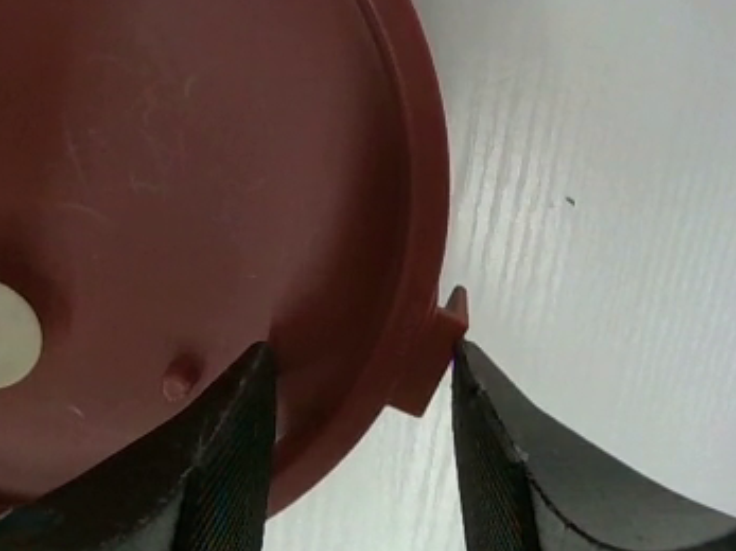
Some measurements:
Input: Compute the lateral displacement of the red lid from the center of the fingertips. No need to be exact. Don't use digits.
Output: Left two inches.
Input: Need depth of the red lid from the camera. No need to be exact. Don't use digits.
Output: Five inches.
